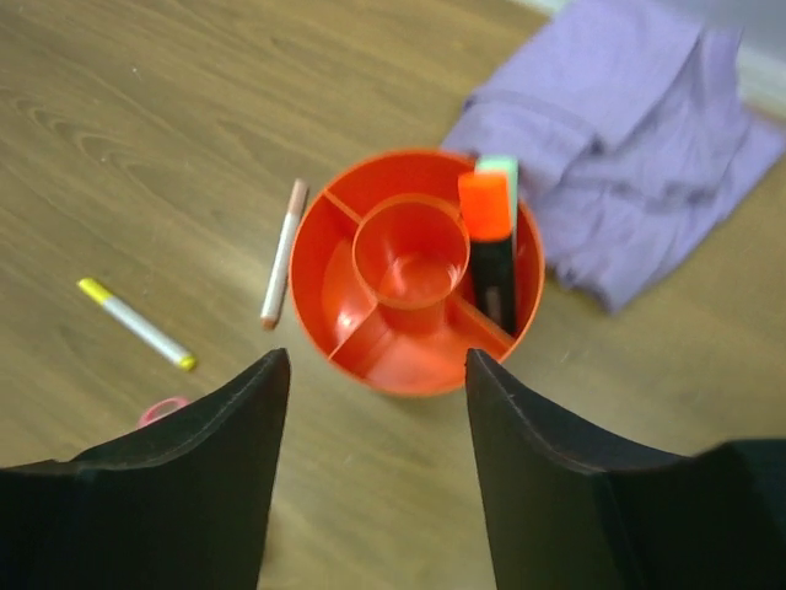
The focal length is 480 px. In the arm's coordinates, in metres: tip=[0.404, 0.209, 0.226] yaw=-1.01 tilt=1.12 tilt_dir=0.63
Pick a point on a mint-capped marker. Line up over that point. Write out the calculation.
Mint-capped marker: at (499, 166)
Where the gripper would land: (425, 395)
Offset right in the image ≈ 0.051 m
Offset up in the image ≈ 0.115 m
Image right, in the arm's axes = (cos(yaw), sin(yaw)) = (cos(-1.01), sin(-1.01)) = (0.532, -0.847)
Image up, in the arm's axes = (-sin(yaw), cos(yaw)) = (0.847, 0.532)
Move = offset right × image right + offset up × image up = 0.051 × (0.532, -0.847) + 0.115 × (0.847, 0.532) = (0.125, 0.018) m
Target = tip + move = (0.404, 0.209) + (0.125, 0.018) = (0.529, 0.227) m
Distance to move = √(0.125² + 0.018²) = 0.126 m
Lined up already (within 0.02 m)? 0.126 ≥ 0.02, so no
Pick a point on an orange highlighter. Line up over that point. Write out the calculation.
Orange highlighter: at (486, 209)
Where the gripper would land: (425, 395)
Offset right in the image ≈ 0.044 m
Offset up in the image ≈ 0.092 m
Image right, in the arm's axes = (cos(yaw), sin(yaw)) = (cos(-1.01), sin(-1.01)) = (0.532, -0.847)
Image up, in the arm's axes = (-sin(yaw), cos(yaw)) = (0.847, 0.532)
Move = offset right × image right + offset up × image up = 0.044 × (0.532, -0.847) + 0.092 × (0.847, 0.532) = (0.101, 0.012) m
Target = tip + move = (0.404, 0.209) + (0.101, 0.012) = (0.505, 0.221) m
Distance to move = √(0.101² + 0.012²) = 0.102 m
Lined up already (within 0.02 m)? 0.102 ≥ 0.02, so no
